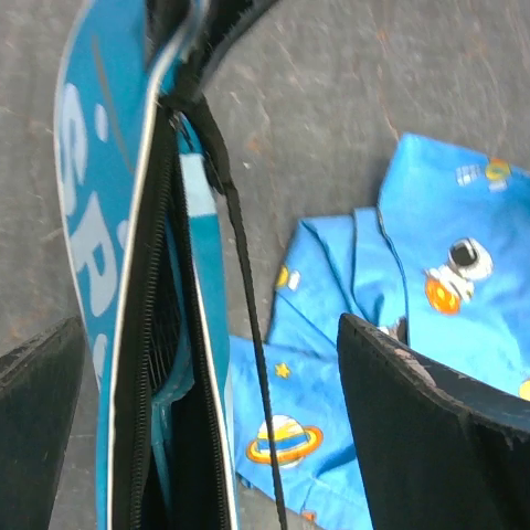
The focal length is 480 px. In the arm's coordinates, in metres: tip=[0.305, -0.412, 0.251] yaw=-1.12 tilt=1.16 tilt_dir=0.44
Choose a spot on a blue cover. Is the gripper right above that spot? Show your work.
Blue cover: at (454, 262)
Spot straight below the gripper: (209, 373)
Error right in the image ≈ 0.206 m
Error up in the image ≈ 0.089 m
Image right, in the arm's axes = (cos(yaw), sin(yaw)) = (cos(-1.12), sin(-1.12)) = (0.436, -0.900)
Image up, in the arm's axes = (-sin(yaw), cos(yaw)) = (0.900, 0.436)
Move = error right × image right + error up × image up = 0.206 × (0.436, -0.900) + 0.089 × (0.900, 0.436) = (0.170, -0.147) m
New position = tip + move = (0.305, -0.412) + (0.170, -0.147) = (0.475, -0.559) m
Length of the move = √(0.170² + (-0.147)²) = 0.225 m
Lined up (within 0.02 m)? 0.225 ≥ 0.02, so no
